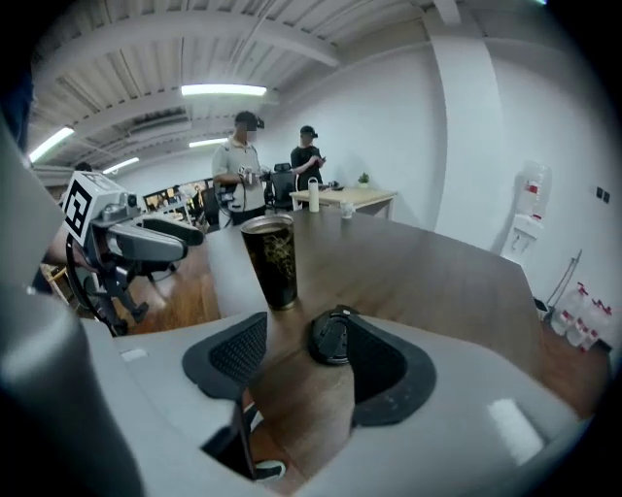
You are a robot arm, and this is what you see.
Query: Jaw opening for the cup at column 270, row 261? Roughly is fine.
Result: Something like 7 centimeters.
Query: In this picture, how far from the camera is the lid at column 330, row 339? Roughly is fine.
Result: It's roughly 17 centimeters from the lens.
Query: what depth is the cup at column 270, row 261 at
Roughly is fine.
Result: Estimated at 22 centimeters.
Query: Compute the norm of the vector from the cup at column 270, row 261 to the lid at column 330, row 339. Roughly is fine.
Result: Looks like 14 centimeters.
